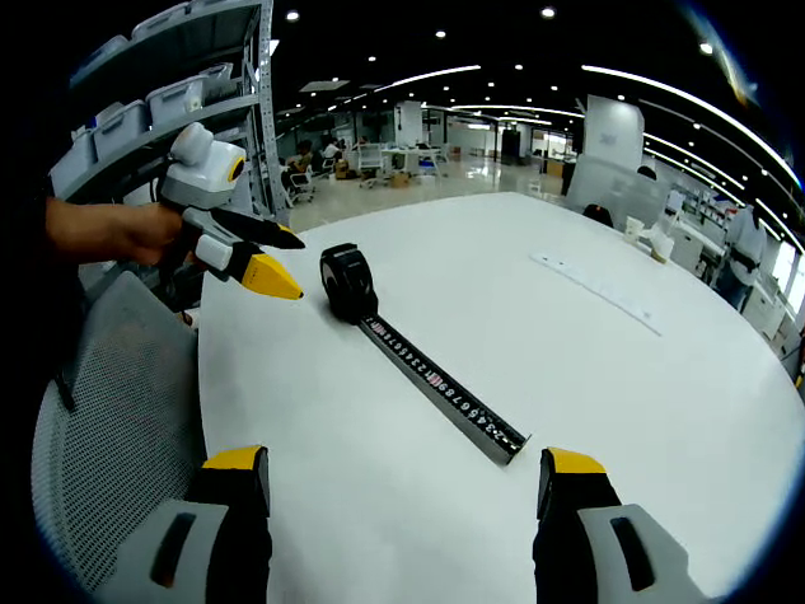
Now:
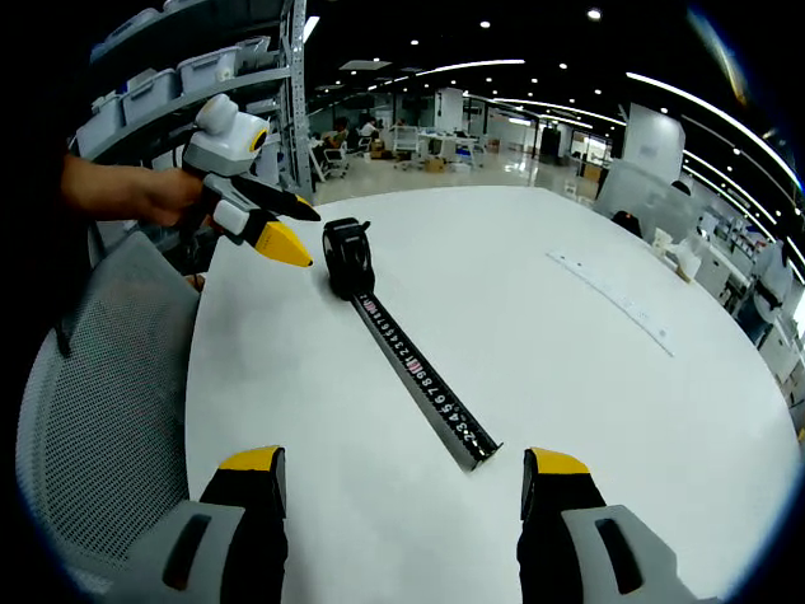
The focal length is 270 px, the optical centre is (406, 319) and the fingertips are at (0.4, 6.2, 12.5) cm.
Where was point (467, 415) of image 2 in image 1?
[493, 416]
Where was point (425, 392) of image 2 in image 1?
[450, 402]
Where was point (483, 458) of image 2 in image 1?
[516, 451]
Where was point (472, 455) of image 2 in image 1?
[506, 451]
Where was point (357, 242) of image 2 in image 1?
[360, 267]
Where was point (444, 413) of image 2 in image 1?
[472, 418]
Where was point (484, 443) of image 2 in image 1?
[513, 438]
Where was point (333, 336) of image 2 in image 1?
[346, 361]
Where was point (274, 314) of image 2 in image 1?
[281, 346]
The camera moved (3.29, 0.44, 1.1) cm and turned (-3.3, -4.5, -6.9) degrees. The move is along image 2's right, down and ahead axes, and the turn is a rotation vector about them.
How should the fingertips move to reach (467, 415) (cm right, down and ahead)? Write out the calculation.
Same point in image 1: (493, 416)
Lens distortion: too large to triangulate
Depth ≈ 19.7 cm
Right of the camera ≈ 4.8 cm
Down from the camera ≈ 7.4 cm
From the fingertips = (right, down, depth) − fingertips = (4.8, 7.4, 19.7) − (0.4, 6.2, 12.5) = (4.4, 1.2, 7.2) cm
If I closed now, would that point be between the fingertips? no
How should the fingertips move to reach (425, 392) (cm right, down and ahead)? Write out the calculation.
Same point in image 1: (450, 402)
Lens distortion: small
Without the rotation = (450, 402) rotated by (3.3, 4.5, 6.9) degrees = (462, 392)
Shift in x = 462 − 425 = 37 px
Pixels from centre = 462 − 406 = 56 px
Depth = (focal length × move right − pixels from centre × move ahead) / shift = (270 × 3.29 − 56 × 1.1) / 37 = (888.3 − 61.6) / 37 = 826.7 / 37 = 22.3 cm
Right of the camera ≈ 1.6 cm
Down from the camera ≈ 6.2 cm
From the fingertips = (right, down, depth) − fingertips = (1.6, 6.2, 22.3) − (0.4, 6.2, 12.5) = (1.2, 0.0, 9.8) cm
If I closed now, would that point be between the fingertips? no
